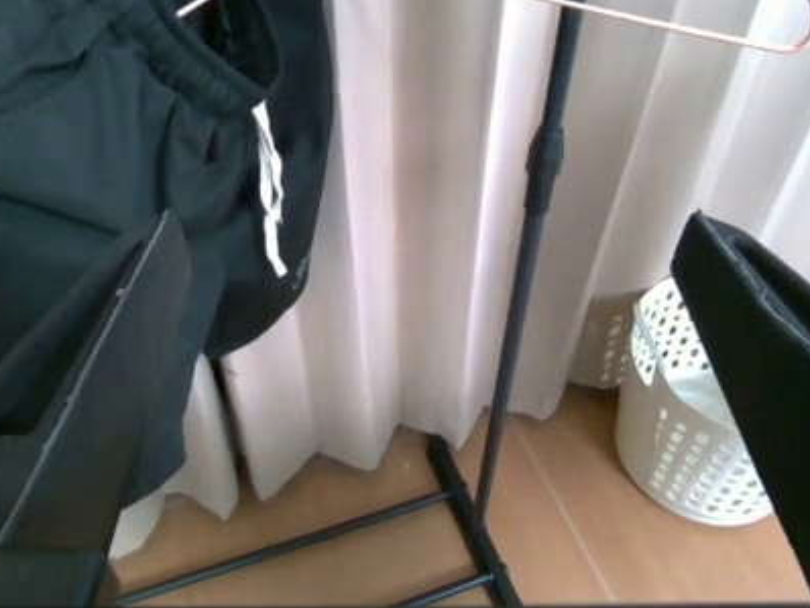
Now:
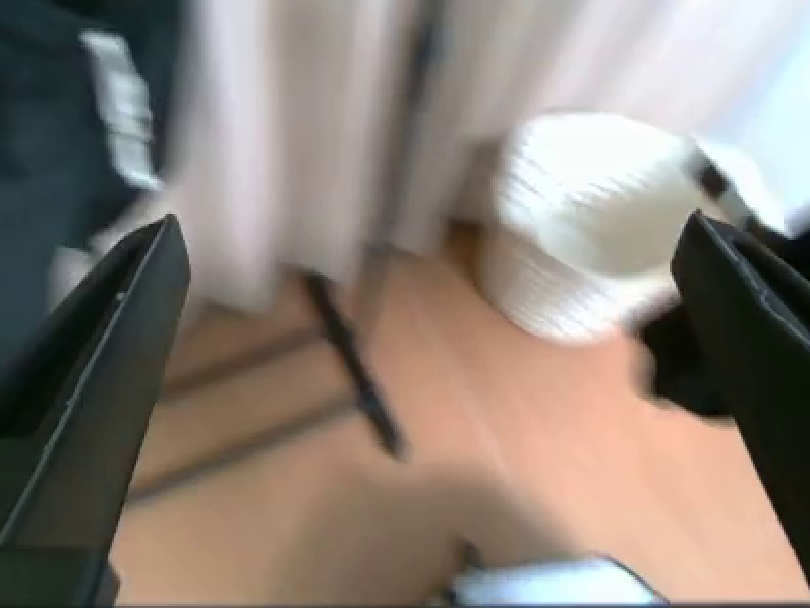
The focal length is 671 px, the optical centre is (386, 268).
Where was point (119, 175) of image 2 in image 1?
[266, 260]
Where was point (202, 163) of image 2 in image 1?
[327, 306]
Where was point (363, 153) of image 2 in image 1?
[488, 298]
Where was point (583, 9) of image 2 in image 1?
[706, 157]
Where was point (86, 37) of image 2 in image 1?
[256, 110]
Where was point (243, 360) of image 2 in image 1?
[357, 525]
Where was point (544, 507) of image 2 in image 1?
out of view
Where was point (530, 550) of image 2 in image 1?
out of view
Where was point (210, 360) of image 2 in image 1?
[324, 523]
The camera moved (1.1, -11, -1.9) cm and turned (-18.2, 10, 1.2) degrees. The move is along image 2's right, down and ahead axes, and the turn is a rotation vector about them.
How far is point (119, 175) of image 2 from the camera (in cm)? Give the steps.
Match in image 1: (266, 260)
Lens distortion: small
With the camera's turn undone = (266, 260) rotated by (18.2, -10, -1.2) degrees = (125, 36)
Shift in y = 36 - 175 = -139 px
Pixels from centre = 36 - 268 = -232 px
Depth = (focal length · move down - pixels from centre · move ahead) / shift = (671 · (-11) - (-232) · (-1.9)) / (-139) = (-7381 - 440.8) / (-139) = -7821.8 / (-139) = 56.3 cm
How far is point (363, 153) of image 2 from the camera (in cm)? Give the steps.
Match in image 1: (488, 298)
Lens distortion: small
With the camera's turn undone = (488, 298) rotated by (18.2, -10, -1.2) degrees = (369, 80)
Shift in y = 80 - 153 = -73 px
Pixels from centre = 80 - 268 = -188 px
Depth = (focal length · move down - pixels from centre · move ahead) / shift = (671 · (-11) - (-188) · (-1.9)) / (-73) = (-7381 - 357.2) / (-73) = -7738.2 / (-73) = 106.0 cm
